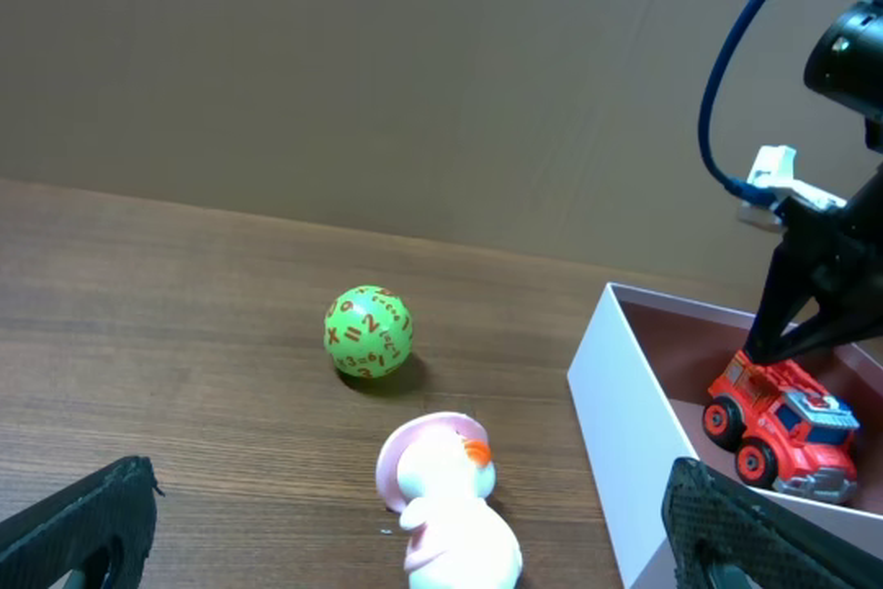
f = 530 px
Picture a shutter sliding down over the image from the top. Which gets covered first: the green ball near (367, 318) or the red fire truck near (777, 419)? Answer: The green ball.
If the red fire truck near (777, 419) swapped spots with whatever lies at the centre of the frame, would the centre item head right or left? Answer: Right.
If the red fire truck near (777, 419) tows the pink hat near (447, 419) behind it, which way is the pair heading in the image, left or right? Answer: Right.
